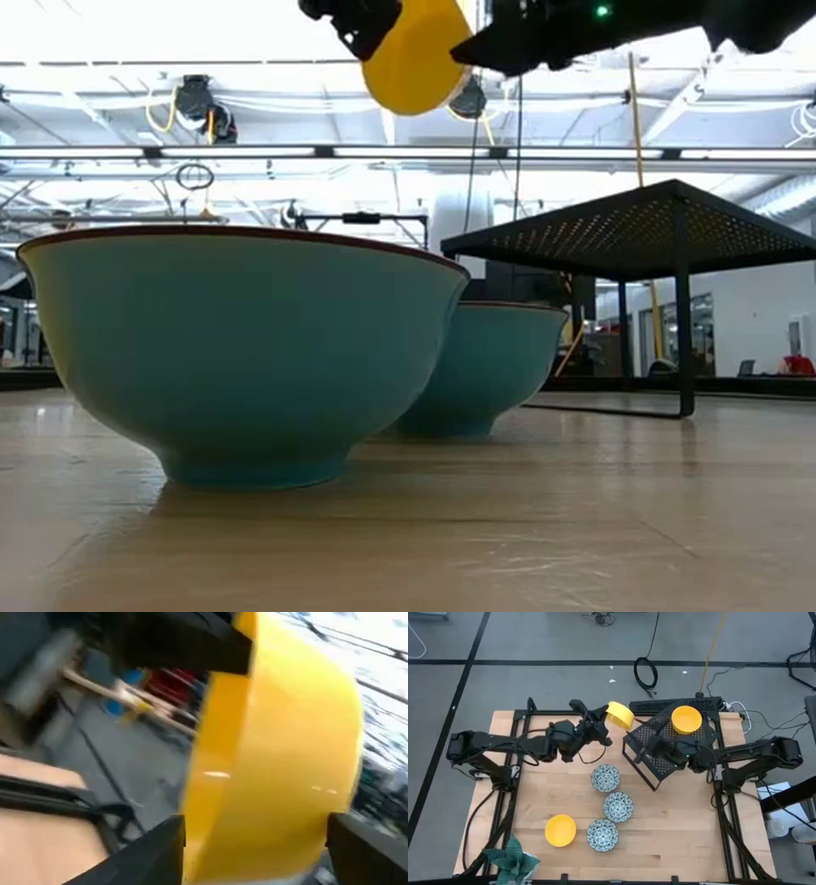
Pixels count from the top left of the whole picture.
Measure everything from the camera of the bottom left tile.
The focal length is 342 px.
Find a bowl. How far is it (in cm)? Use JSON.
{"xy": [278, 745], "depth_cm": 10.5}
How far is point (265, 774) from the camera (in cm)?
10.4
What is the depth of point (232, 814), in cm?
10.5
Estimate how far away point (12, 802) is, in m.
0.57
